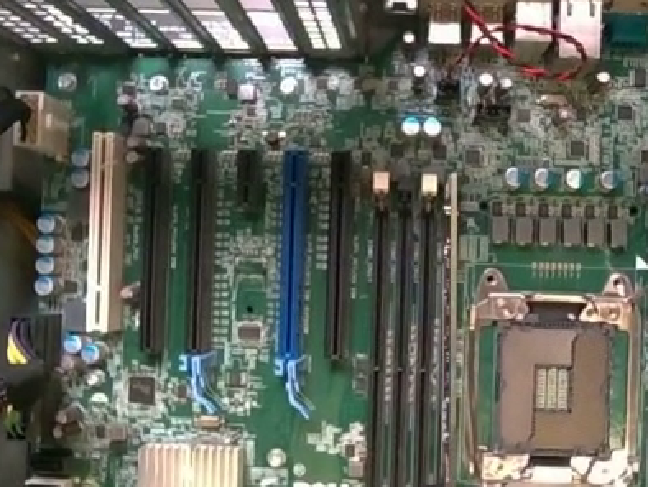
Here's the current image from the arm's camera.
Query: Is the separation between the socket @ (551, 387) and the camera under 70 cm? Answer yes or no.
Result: yes
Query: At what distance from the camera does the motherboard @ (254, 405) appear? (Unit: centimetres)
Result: 29.3
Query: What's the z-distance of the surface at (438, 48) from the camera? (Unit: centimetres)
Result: 28.0
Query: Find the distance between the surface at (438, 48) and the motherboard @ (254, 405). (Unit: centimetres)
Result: 17.7
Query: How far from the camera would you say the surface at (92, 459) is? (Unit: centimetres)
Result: 30.2
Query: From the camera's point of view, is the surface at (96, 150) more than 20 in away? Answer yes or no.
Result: no
